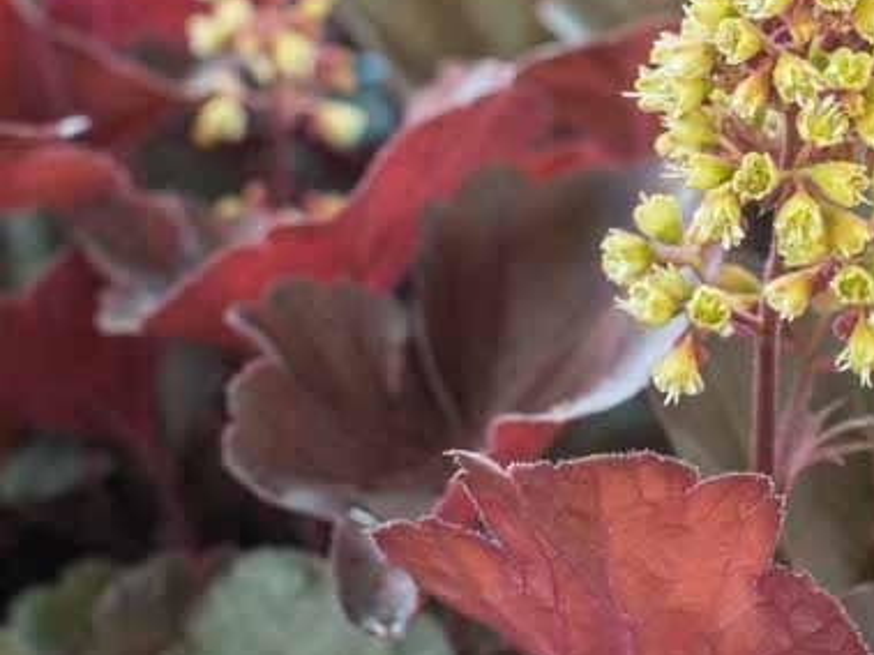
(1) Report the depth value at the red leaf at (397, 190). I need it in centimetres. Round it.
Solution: 58
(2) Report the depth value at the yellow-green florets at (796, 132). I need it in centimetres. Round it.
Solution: 44
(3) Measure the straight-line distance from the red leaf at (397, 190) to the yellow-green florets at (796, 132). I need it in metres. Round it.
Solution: 0.16
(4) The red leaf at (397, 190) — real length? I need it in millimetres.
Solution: 101
